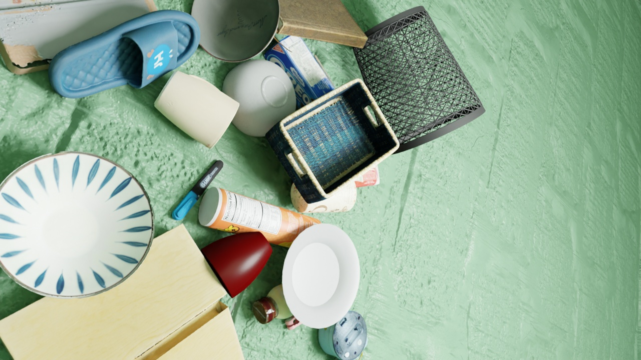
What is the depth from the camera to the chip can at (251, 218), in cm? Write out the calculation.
Edges: (205, 192), (319, 223)
Physical size across the view ≈ 19.5 cm
Size in the image = √((319 − 205)² + (223 − 192)²) = 118 px
Focal length ≈ 460 px
Distance from the camera = focal length × physical size / size in the image = 460 × 19.5 / 118 = 76.0 cm
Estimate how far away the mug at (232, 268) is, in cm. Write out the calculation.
Edges: (214, 274), (266, 239)
Physical size across the view ≈ 9.7 cm
Size in the image = √((266 − 214)² + (274 − 239)²) = 63 px
Distance from the camera = focal length × physical size / size in the image = 460 × 9.7 / 63 = 70.8 cm
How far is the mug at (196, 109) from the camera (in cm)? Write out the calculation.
Edges: (164, 85), (227, 128)
Physical size across the view ≈ 11.6 cm
Size in the image = √((227 − 164)² + (128 − 85)²) = 76 px
Distance from the camera = focal length × physical size / size in the image = 460 × 11.6 / 76 = 70.2 cm
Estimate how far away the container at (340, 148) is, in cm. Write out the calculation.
Edges: (285, 171), (382, 114)
Physical size across the view ≈ 19.1 cm
Size in the image = √((382 − 285)² + (171 − 114)²) = 113 px
Distance from the camera = focal length × physical size / size in the image = 460 × 19.1 / 113 = 77.8 cm
